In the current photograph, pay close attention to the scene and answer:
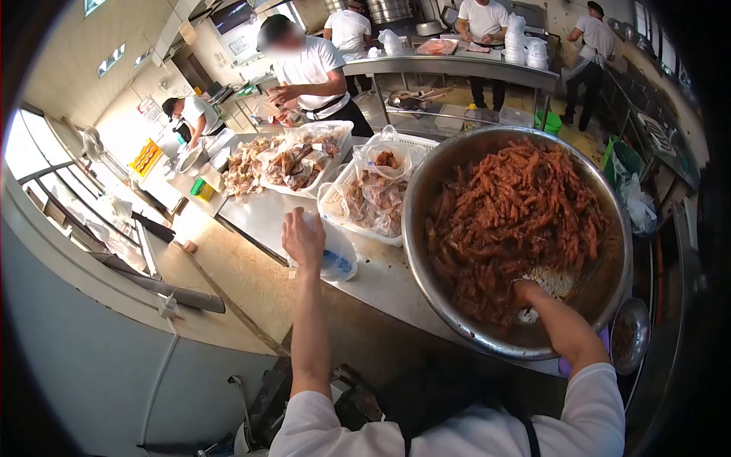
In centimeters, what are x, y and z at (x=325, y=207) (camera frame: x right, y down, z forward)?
(-10.5, -4.4, 76.3)

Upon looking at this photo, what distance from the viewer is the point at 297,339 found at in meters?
0.401

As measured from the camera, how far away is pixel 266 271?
1.959 meters

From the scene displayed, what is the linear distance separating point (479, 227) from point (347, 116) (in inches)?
41.07

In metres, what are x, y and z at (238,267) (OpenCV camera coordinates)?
(-1.193, 0.459, 2.106)

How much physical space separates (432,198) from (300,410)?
612mm

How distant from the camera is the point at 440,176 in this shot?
67.9 cm

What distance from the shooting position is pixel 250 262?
6.792 feet

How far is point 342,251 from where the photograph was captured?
2.020 ft

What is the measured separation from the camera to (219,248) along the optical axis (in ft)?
7.741

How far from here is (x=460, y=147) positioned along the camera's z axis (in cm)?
66.4

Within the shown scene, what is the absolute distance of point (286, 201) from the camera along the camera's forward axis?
1.107 meters

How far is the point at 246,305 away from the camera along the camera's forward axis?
185.2cm

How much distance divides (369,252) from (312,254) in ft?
1.138

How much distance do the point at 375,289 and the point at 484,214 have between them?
0.403m

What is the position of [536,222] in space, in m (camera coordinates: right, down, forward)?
(0.479, 0.004, 0.491)
